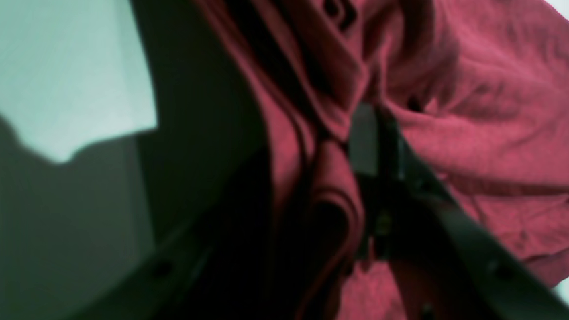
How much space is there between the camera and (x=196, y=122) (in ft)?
0.400

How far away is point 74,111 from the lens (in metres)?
0.108

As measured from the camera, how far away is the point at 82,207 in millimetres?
110

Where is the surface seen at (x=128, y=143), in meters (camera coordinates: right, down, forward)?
(-0.044, -0.005, 0.114)

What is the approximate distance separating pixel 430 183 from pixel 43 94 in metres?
0.101

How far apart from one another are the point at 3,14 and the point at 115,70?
26mm

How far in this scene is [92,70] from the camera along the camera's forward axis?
0.109 m

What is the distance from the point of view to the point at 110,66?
11.1 centimetres

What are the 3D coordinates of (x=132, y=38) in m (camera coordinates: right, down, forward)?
(-0.043, -0.035, 0.113)

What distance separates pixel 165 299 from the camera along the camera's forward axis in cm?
6.2

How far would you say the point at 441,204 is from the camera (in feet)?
0.252

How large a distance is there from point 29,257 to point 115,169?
2.9cm

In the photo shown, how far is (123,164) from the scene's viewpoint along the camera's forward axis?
0.114 metres

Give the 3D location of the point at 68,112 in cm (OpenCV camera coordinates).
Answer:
(-5.6, -1.3, 10.7)

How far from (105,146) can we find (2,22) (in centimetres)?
3.7

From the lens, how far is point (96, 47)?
109 mm

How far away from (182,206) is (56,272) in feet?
0.116
